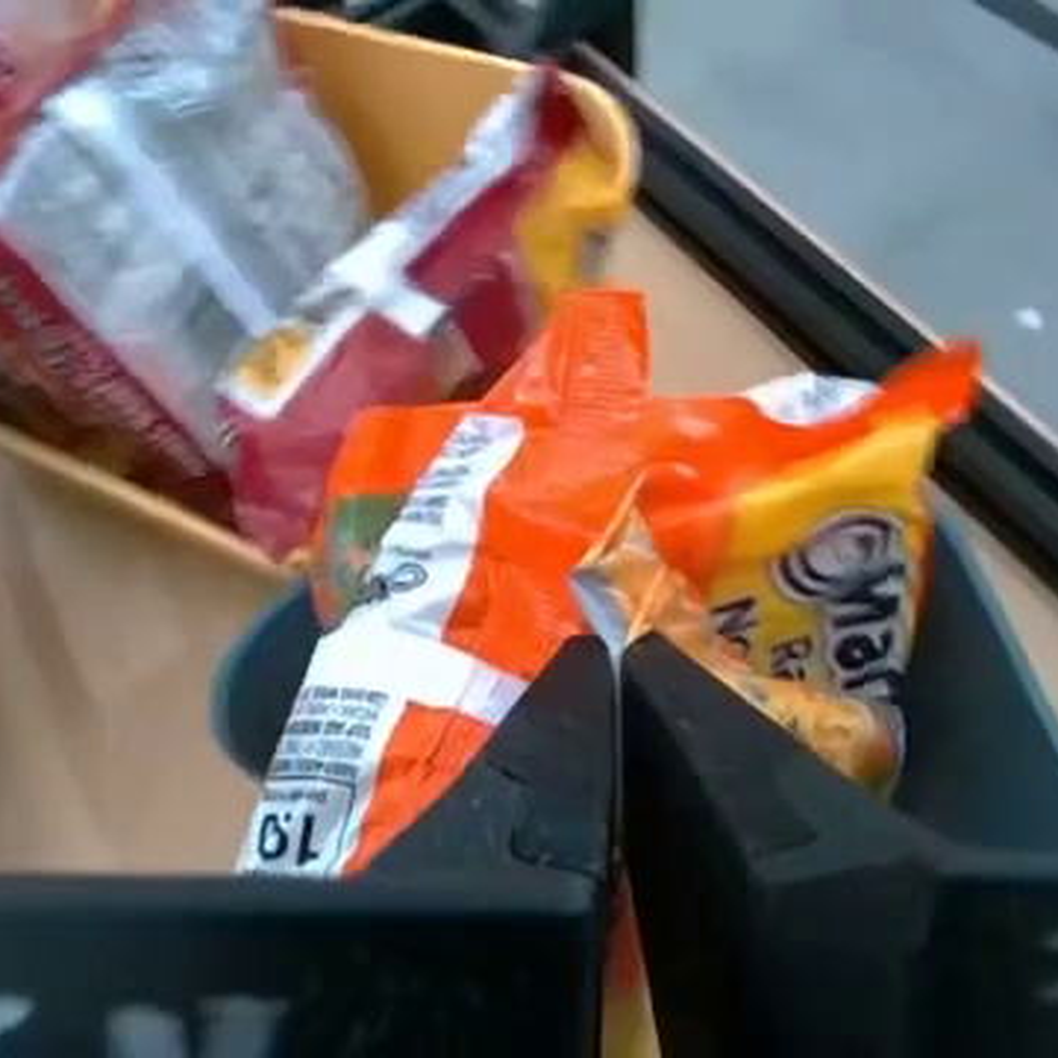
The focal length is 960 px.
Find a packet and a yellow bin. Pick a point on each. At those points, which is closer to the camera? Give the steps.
Packet: at (415, 318), depth ≈ 18.6 cm
Yellow bin: at (404, 89), depth ≈ 27.1 cm
Comparison: 18.6 < 27.1
Closer: packet
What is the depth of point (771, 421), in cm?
17.0
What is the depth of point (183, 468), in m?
0.253
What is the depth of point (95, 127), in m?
0.210
